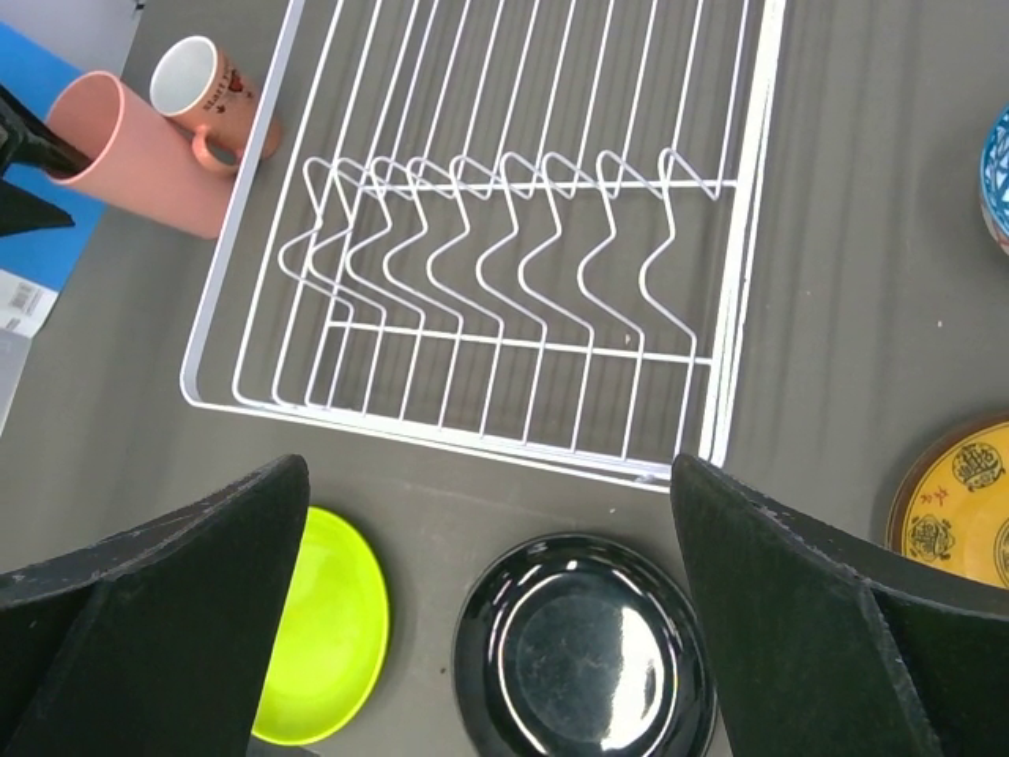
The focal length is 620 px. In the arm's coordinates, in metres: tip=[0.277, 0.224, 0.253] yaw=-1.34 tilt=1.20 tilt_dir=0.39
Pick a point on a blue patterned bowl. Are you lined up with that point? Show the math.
Blue patterned bowl: pixel (1000, 190)
Where the gripper would land if lowered vertically: (642, 531)
Gap right in the image: about 0.184 m
Gap up in the image: about 0.146 m
Image right, in the arm's axes = (cos(yaw), sin(yaw)) = (cos(-1.34), sin(-1.34)) = (0.229, -0.973)
Image up, in the arm's axes = (-sin(yaw), cos(yaw)) = (0.973, 0.229)
Move = gap right * image right + gap up * image up = 0.184 * (0.229, -0.973) + 0.146 * (0.973, 0.229) = (0.184, -0.146) m
New position = tip + move = (0.277, 0.224) + (0.184, -0.146) = (0.461, 0.078) m
Length of the move = sqrt(0.184^2 + (-0.146)^2) = 0.235 m
Lined up (within 0.02 m)? 0.235 >= 0.02, so no
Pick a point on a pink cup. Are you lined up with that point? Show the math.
Pink cup: pixel (145, 172)
Where the gripper would land if lowered vertically: (642, 531)
Gap right in the image: about -0.332 m
Gap up in the image: about 0.258 m
Image right, in the arm's axes = (cos(yaw), sin(yaw)) = (cos(-1.34), sin(-1.34)) = (0.229, -0.973)
Image up, in the arm's axes = (-sin(yaw), cos(yaw)) = (0.973, 0.229)
Move = gap right * image right + gap up * image up = -0.332 * (0.229, -0.973) + 0.258 * (0.973, 0.229) = (0.175, 0.382) m
New position = tip + move = (0.277, 0.224) + (0.175, 0.382) = (0.452, 0.606) m
Length of the move = sqrt(0.175^2 + 0.382^2) = 0.420 m
Lined up (within 0.02 m)? 0.420 >= 0.02, so no
